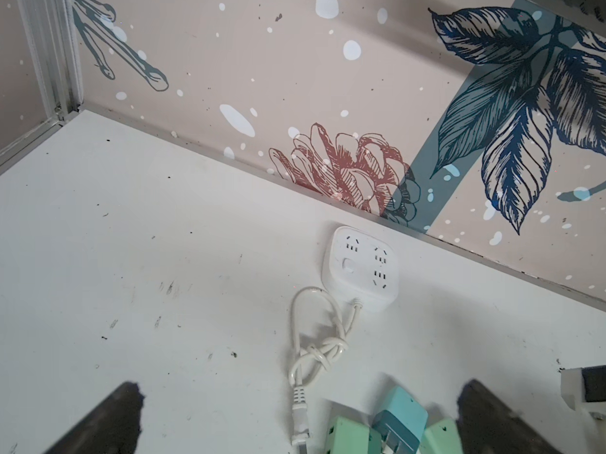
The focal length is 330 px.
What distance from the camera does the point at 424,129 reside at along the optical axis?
18.78 inches

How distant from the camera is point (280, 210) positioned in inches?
19.21

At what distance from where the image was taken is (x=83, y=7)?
431 millimetres

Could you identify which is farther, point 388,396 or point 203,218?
point 203,218

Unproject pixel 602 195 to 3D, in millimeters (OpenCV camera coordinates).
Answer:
(451, -46, 500)

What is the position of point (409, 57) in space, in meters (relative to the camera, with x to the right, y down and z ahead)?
(0.137, -0.206, 0.417)

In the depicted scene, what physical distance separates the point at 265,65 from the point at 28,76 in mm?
340

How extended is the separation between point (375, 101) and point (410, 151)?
0.096 metres

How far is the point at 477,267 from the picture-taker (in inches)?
21.79

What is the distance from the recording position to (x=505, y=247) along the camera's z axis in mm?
592

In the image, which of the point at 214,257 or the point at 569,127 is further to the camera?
the point at 569,127

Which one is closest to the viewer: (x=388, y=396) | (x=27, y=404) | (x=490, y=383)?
(x=27, y=404)

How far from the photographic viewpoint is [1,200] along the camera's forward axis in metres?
0.362

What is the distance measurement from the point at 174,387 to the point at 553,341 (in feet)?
1.740

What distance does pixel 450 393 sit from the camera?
0.398m

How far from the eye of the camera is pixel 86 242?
0.365 metres

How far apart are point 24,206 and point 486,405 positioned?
1.515 feet

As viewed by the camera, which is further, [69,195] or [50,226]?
[69,195]

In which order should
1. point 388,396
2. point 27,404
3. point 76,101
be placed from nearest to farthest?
point 27,404 < point 388,396 < point 76,101

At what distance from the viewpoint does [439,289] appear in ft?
1.622

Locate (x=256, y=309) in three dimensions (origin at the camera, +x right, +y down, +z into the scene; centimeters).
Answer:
(-5.3, 8.8, 38.2)

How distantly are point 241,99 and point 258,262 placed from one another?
235 mm

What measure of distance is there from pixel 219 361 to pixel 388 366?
0.195 metres
